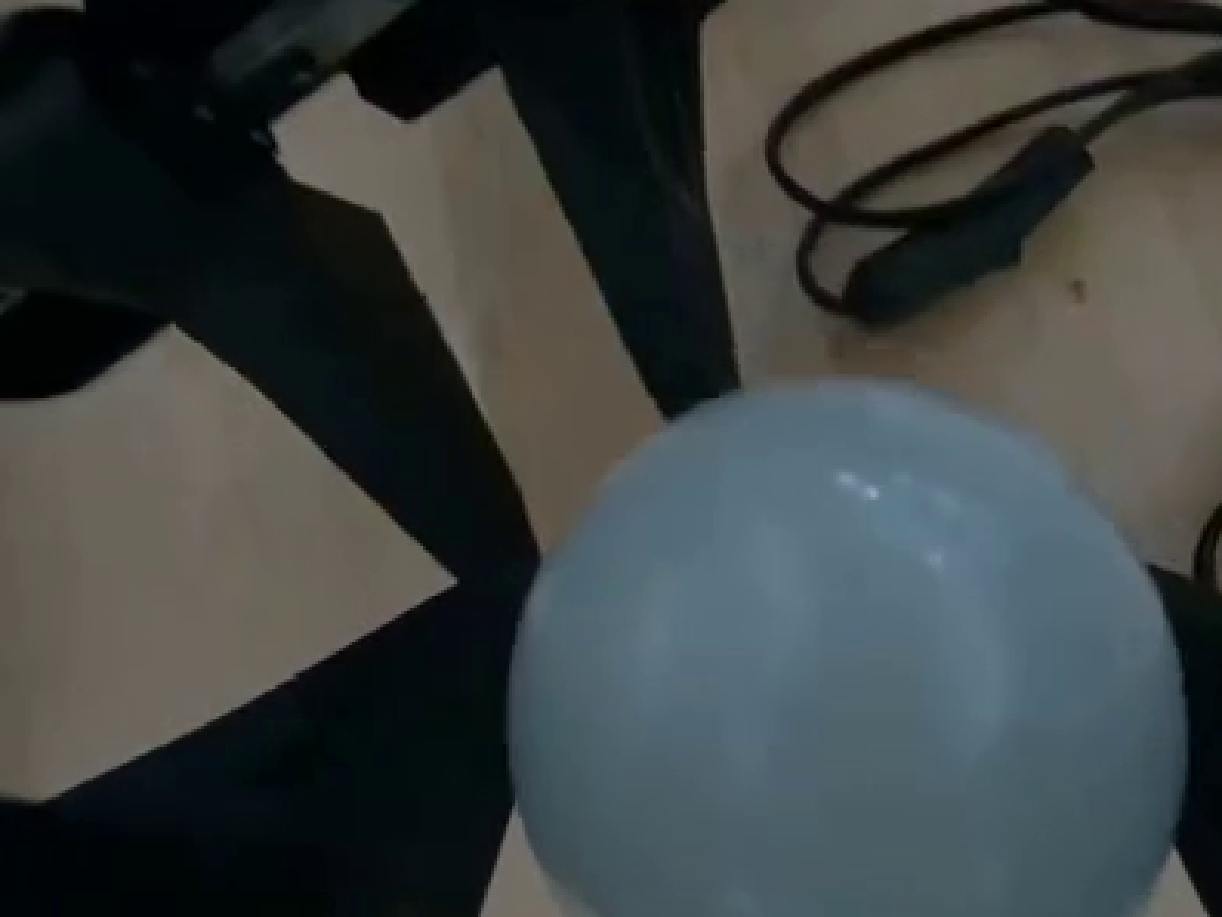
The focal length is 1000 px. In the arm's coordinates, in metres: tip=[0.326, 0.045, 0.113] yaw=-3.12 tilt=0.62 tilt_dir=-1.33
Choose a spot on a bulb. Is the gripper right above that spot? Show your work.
Bulb: pixel (847, 720)
Spot straight below the gripper: (818, 584)
Offset right in the picture ≈ 0.005 m
Offset up in the picture ≈ -0.012 m
Picture right, in the arm's axes = (cos(yaw), sin(yaw)) = (cos(-3.12), sin(-3.12)) = (-1.000, -0.022)
Picture up, in the arm's axes = (-sin(yaw), cos(yaw)) = (0.022, -1.000)
Move = offset right * picture right + offset up * picture up = 0.005 * (-1.000, -0.022) + (-0.012) * (0.022, -1.000) = (-0.005, 0.012) m
Goal = tip + move = (0.326, 0.045) + (-0.005, 0.012) = (0.321, 0.057) m
Length of the move = sqrt((-0.005)^2 + 0.012^2) = 0.013 m
Lined up (within 0.02 m)? 0.013 < 0.02, so yes
